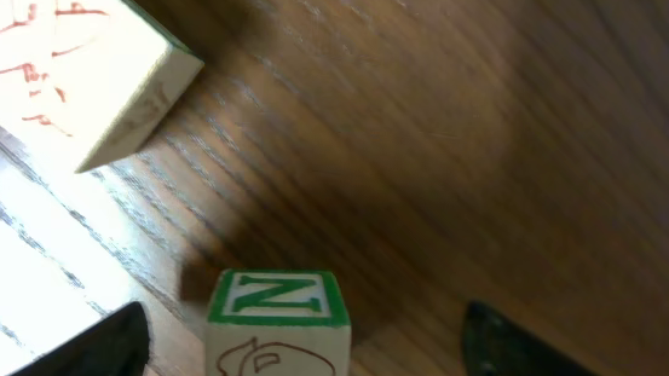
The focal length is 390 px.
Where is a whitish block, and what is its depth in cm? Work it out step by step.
Location: (280, 325)
Edges: (207, 341), (350, 341)
Apparent size = 350 - 207 = 143 px
True size ≈ 2.7 cm
Distance = focal length · true size / apparent size = 390 · 2.7 / 143 = 7.4 cm
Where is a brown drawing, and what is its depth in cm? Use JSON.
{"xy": [249, 359], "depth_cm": 7.6}
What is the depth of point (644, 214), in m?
0.108
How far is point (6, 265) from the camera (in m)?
0.104
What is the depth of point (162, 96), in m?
0.082
